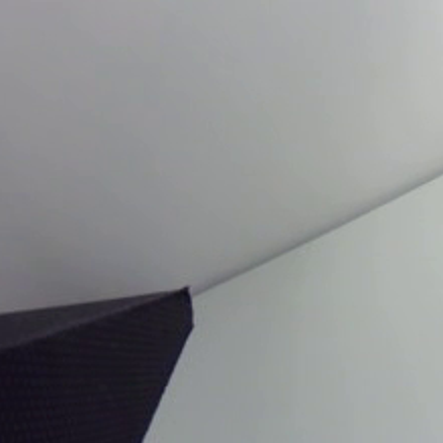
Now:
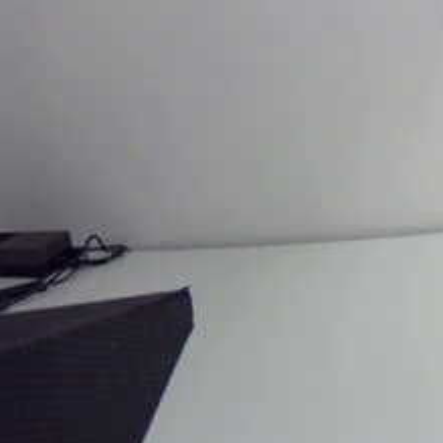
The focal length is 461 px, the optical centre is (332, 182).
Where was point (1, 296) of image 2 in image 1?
hidden
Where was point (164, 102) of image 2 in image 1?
[138, 161]
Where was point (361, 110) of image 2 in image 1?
[316, 97]
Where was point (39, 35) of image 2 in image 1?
out of view
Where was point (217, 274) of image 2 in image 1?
[249, 295]
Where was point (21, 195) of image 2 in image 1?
[46, 295]
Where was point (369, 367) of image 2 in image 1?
[410, 334]
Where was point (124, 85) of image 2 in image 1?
[96, 162]
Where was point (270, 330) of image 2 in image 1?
[315, 332]
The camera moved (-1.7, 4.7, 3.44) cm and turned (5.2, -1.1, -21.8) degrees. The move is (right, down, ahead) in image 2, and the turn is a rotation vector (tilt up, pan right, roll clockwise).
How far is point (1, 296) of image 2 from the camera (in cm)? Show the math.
Match in image 1: hidden, so can't triangulate
Depth by eye: about 55.7 cm
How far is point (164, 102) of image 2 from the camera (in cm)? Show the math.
Match in image 1: (138, 161)
Lens distortion: too large to triangulate
Depth by eye: about 75.8 cm
